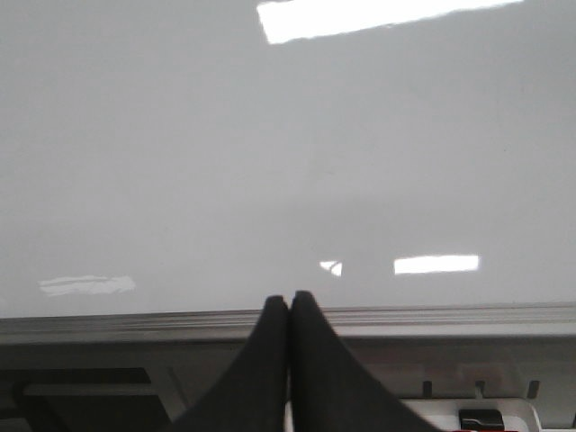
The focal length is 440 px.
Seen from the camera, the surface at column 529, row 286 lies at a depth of 263 mm.
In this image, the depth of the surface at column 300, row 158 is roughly 284 mm.
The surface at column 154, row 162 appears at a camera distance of 300 mm.
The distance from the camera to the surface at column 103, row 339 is 300 mm.
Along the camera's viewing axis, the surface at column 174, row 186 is 298 mm out.
